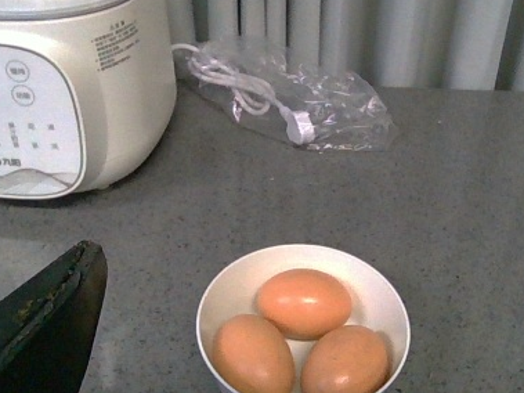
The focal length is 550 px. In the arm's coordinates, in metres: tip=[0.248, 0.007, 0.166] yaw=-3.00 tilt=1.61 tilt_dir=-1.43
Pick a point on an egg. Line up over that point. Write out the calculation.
Egg: at (346, 370)
Going straight down, the gripper lands: below the image
Offset right in the image ~ 0.024 m
Offset up in the image ~ 0.115 m
Image right, in the arm's axes = (cos(yaw), sin(yaw)) = (cos(-3.00), sin(-3.00)) = (-0.990, -0.141)
Image up, in the arm's axes = (-sin(yaw), cos(yaw)) = (0.141, -0.990)
Move = offset right * image right + offset up * image up = 0.024 * (-0.990, -0.141) + 0.115 * (0.141, -0.990) = (-0.008, -0.117) m
Goal = tip + move = (0.248, 0.007) + (-0.008, -0.117) = (0.240, -0.110) m
Distance to move = sqrt((-0.008)**2 + (-0.117)**2) = 0.117 m
Lined up already (within 0.02 m)? 0.117 >= 0.02, so no
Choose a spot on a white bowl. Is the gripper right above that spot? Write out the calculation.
White bowl: at (379, 309)
Going straight down, the gripper lands: below the image
Offset right in the image ~ 0.051 m
Offset up in the image ~ 0.165 m
Image right, in the arm's axes = (cos(yaw), sin(yaw)) = (cos(-3.00), sin(-3.00)) = (-0.990, -0.141)
Image up, in the arm's axes = (-sin(yaw), cos(yaw)) = (0.141, -0.990)
Move = offset right * image right + offset up * image up = 0.051 * (-0.990, -0.141) + 0.165 * (0.141, -0.990) = (-0.027, -0.171) m
Goal = tip + move = (0.248, 0.007) + (-0.027, -0.171) = (0.221, -0.164) m
Distance to move = sqrt((-0.027)**2 + (-0.171)**2) = 0.173 m
Lined up (within 0.02 m)? 0.173 >= 0.02, so no
